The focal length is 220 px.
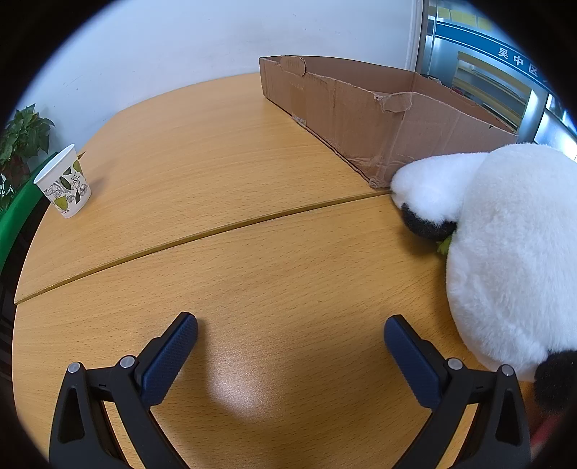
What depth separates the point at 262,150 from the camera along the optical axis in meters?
0.245

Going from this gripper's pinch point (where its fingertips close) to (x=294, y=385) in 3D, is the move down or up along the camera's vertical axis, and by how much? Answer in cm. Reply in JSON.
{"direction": "down", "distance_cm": 4.5}

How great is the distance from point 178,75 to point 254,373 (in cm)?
85.1

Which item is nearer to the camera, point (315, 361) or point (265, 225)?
point (315, 361)

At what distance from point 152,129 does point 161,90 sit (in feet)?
1.403

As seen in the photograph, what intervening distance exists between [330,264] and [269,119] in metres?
0.270

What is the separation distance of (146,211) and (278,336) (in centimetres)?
17.1

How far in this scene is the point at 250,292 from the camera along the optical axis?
0.143 metres

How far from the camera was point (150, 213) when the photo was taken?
0.602ft

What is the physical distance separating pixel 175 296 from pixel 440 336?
0.190 metres

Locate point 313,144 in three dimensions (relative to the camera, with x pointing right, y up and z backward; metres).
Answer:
(0.031, 0.126, -0.255)

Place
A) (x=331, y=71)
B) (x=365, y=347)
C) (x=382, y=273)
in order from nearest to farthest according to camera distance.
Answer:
(x=365, y=347) < (x=382, y=273) < (x=331, y=71)

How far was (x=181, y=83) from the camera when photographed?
55.3 cm

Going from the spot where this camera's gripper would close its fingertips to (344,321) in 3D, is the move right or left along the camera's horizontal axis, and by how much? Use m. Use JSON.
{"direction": "right", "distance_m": 0.035}

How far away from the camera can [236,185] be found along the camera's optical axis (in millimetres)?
205

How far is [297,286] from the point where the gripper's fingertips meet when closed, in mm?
18

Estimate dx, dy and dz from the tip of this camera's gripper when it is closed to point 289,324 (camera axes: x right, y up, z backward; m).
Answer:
(0.000, -0.013, -0.001)

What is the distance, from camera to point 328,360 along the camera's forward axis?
11.8cm

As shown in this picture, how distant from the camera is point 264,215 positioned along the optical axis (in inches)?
7.17

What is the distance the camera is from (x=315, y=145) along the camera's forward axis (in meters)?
0.252

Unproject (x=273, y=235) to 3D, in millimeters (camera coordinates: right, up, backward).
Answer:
(-12, 9, -170)

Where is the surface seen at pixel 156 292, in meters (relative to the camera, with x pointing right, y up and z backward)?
(-0.096, -0.033, -0.139)

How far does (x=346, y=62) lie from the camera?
1.105 feet

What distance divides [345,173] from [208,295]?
6.86 inches

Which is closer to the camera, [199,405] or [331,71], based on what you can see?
[199,405]

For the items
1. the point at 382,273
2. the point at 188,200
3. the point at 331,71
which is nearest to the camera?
the point at 382,273
